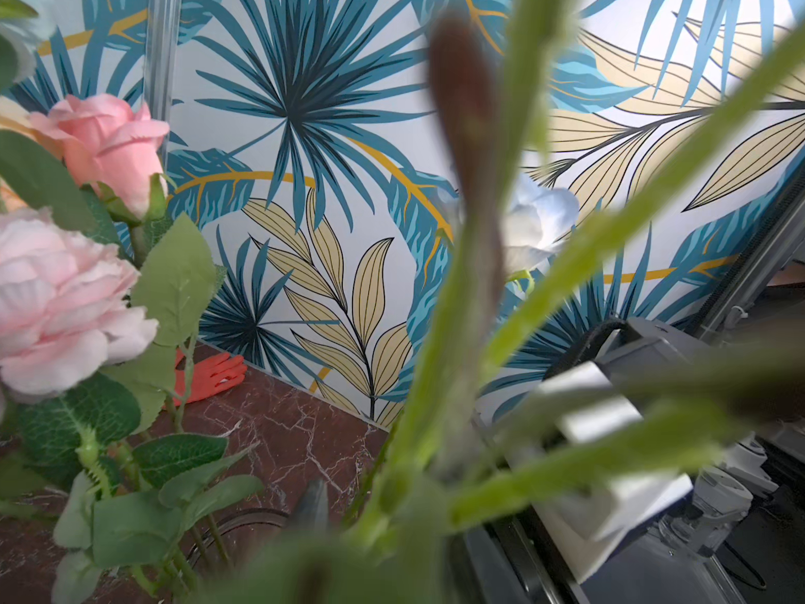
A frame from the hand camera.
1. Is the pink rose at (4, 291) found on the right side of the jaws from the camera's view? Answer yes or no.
No.
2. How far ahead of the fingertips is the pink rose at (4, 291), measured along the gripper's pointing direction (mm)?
25
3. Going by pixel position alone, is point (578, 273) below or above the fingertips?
Above.
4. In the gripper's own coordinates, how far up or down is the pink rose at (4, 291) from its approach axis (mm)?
up 44
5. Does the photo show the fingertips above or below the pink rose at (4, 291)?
Below.
